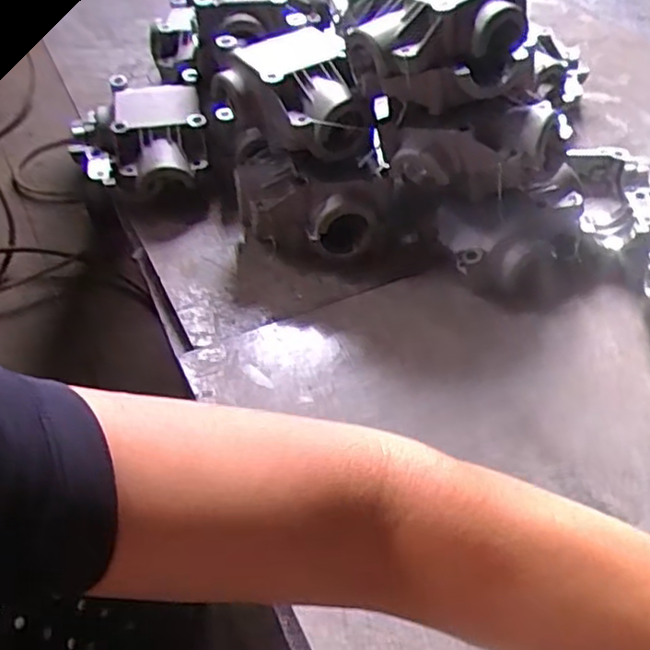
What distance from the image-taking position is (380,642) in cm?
44.0

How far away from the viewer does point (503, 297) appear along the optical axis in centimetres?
64.6

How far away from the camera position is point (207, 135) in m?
0.698

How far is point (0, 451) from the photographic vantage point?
0.709 ft

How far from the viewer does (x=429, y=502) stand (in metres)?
0.264

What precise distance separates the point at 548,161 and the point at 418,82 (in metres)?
0.140

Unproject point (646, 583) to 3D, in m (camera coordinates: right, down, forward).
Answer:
(0.124, 0.100, 0.268)

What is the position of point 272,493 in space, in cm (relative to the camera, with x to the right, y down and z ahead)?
(-1.8, 5.9, 24.6)

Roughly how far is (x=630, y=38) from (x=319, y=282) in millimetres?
774

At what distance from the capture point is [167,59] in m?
0.769

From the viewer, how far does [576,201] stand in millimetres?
653

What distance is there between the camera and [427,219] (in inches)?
27.04

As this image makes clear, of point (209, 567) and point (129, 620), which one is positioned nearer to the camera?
point (209, 567)

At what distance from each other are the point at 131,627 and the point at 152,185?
404mm

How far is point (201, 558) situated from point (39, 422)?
0.071 meters

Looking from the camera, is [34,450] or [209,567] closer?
[34,450]

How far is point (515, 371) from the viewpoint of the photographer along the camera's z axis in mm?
594

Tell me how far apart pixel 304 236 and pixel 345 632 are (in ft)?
1.162

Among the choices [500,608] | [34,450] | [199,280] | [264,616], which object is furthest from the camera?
[264,616]

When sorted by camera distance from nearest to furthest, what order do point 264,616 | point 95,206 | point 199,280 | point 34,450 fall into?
point 34,450
point 199,280
point 264,616
point 95,206

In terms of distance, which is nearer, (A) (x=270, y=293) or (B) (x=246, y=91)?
(B) (x=246, y=91)

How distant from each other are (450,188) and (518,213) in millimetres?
67

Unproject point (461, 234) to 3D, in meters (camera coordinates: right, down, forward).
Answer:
(0.129, -0.085, 0.654)
